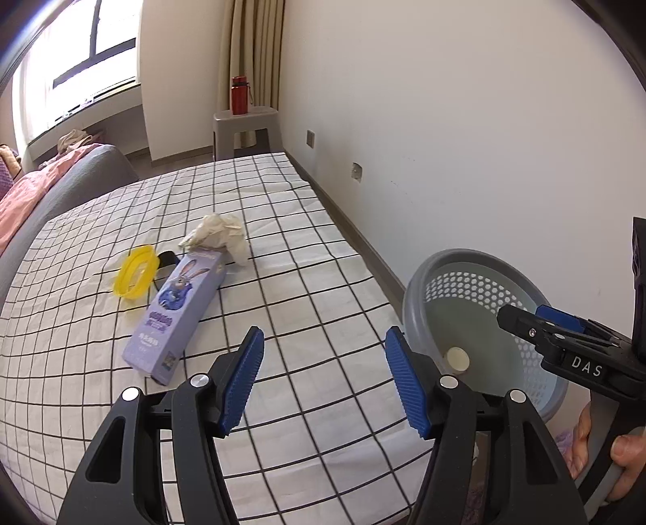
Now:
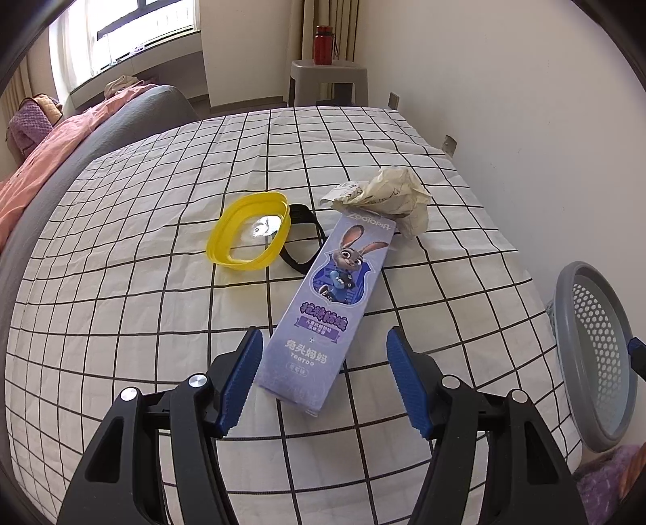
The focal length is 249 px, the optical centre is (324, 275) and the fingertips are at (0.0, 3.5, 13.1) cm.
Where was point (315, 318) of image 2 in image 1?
[156, 320]
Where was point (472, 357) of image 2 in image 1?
[286, 349]
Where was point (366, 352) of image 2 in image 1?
[198, 346]
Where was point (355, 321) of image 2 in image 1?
[176, 320]
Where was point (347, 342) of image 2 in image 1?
[169, 333]
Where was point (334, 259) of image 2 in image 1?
[173, 284]
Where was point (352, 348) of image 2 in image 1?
[188, 342]
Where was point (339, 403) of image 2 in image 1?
[178, 378]
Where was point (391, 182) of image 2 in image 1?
[207, 225]
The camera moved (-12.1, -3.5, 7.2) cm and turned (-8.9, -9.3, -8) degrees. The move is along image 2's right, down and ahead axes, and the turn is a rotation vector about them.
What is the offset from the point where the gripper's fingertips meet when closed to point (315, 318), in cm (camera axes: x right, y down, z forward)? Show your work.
Same point in image 1: (156, 320)
Lens distortion: too large to triangulate
Depth ≈ 14.3 cm
Right of the camera = (x - centre x) * depth / focal length = (315 - 324) * 14.3 / 249 = -0.5 cm
Down from the camera = (y - centre y) * depth / focal length = (318 - 275) * 14.3 / 249 = 2.5 cm
From the fingertips = (right, down, depth) - fingertips = (-0.5, 2.5, 14.3) - (0.0, 3.5, 13.1) = (-0.5, -1.0, 1.2) cm
Would the fingertips close on that exact spot? maybe
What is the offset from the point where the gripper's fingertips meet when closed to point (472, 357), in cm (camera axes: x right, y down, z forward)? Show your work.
Same point in image 1: (286, 349)
Lens distortion: too large to triangulate
Depth ≈ 16.1 cm
Right of the camera ≈ 11.5 cm
Down from the camera ≈ 6.4 cm
From the fingertips = (right, down, depth) - fingertips = (11.5, 6.4, 16.1) - (0.0, 3.5, 13.1) = (11.5, 2.9, 3.0) cm
Would the fingertips close on that exact spot? no
